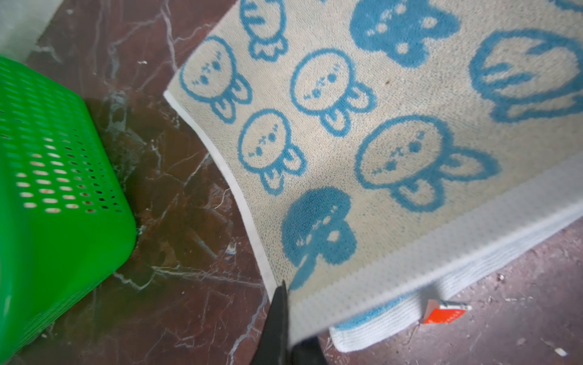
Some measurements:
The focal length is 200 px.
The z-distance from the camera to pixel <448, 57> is 12 centimeters.
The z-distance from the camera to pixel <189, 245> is 19 centimeters.
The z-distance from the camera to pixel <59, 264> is 14 centimeters.
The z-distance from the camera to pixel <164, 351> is 20 centimeters.
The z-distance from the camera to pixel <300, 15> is 16 centimeters.
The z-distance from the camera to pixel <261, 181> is 16 centimeters.
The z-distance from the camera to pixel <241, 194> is 17 centimeters.
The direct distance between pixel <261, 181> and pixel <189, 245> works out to 10 centimeters.
